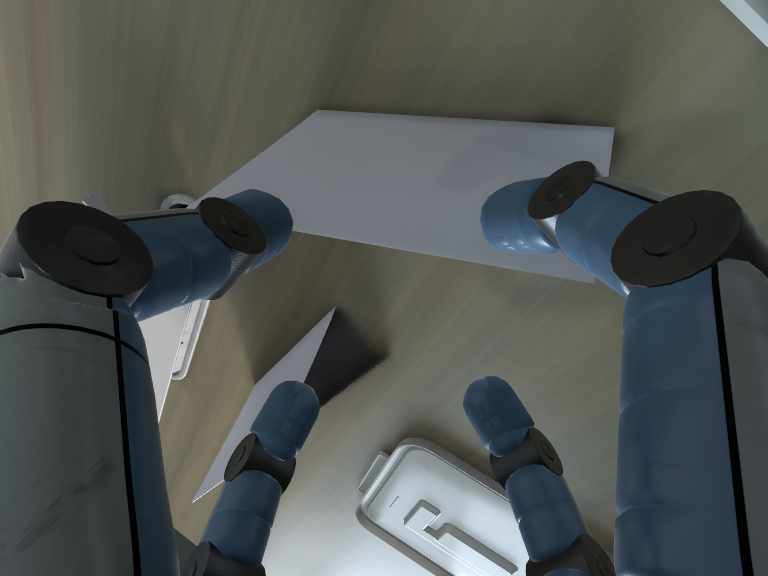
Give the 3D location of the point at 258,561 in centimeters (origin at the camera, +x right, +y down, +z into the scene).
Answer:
(-3.4, 7.4, 12.2)

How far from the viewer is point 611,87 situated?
226 mm

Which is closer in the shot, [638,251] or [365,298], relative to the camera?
[638,251]

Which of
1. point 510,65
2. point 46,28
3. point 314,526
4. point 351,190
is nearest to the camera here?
point 351,190

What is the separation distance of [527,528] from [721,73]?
0.714 feet

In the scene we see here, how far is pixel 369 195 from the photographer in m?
0.21

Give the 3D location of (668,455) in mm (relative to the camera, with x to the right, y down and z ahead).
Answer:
(29, 17, 46)

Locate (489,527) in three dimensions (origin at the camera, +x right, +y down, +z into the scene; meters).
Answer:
(0.104, 0.235, 0.441)

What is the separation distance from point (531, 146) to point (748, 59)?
0.10 m

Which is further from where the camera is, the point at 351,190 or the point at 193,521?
the point at 193,521

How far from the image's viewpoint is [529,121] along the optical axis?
0.819 ft

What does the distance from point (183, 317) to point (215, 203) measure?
321mm

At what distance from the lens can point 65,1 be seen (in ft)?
1.11

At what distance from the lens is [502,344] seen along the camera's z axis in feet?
1.09

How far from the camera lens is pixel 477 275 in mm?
312

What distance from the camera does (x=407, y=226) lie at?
0.18 m

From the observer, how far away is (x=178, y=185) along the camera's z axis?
0.39 m

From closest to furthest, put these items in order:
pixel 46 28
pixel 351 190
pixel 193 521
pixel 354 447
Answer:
pixel 351 190
pixel 46 28
pixel 354 447
pixel 193 521

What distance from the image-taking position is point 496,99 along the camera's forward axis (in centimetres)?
25.1

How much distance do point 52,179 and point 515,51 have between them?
46.5 centimetres

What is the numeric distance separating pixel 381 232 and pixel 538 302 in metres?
0.16

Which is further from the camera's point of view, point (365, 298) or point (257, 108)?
point (365, 298)

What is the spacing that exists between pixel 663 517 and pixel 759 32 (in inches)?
4.97
